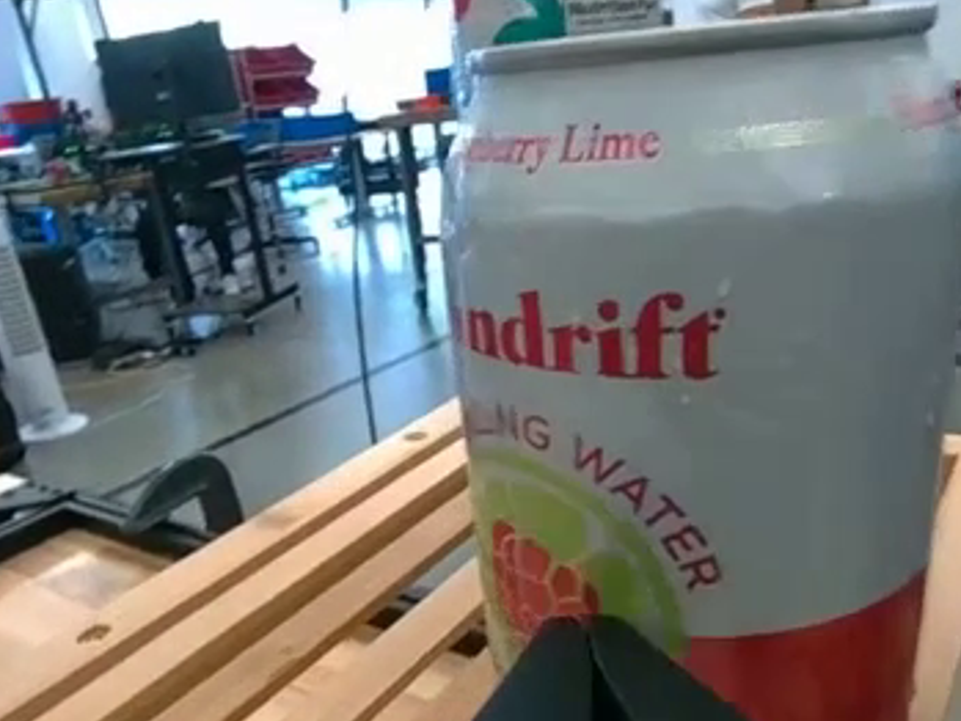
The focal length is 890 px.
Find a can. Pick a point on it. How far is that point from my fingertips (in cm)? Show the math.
Where the fingertips would meet: pixel (594, 646), depth ≈ 10.9 cm
Can: pixel (709, 221), depth ≈ 8.9 cm
Forward = object depth − fingertip depth = 8.9 − 10.9 = -2.0 cm
Right of the fingertips ≈ 1.0 cm
Down from the fingertips ≈ -4.6 cm
Total distance = √(forward² + right² + down²) = √((-2.0)² + 1.0² + (-4.6)²) = 5.1 cm
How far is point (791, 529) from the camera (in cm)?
10.5
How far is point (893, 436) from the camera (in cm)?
10.6
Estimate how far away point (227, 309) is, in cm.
454.2
